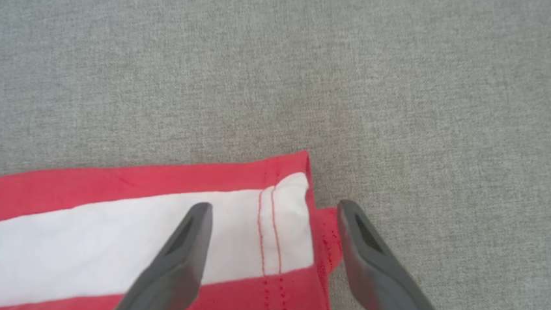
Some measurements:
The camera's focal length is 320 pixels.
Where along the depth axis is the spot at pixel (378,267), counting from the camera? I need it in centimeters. It's about 7.8 cm away.
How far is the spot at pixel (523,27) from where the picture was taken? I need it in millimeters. 154 mm, roughly.
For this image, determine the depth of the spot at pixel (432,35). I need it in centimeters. Somewhere near 15.7 cm.
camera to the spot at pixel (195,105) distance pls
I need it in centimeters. I'd estimate 16.1 cm.
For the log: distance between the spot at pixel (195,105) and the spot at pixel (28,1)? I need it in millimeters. Somewhere around 118 mm.
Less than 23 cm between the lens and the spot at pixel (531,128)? yes
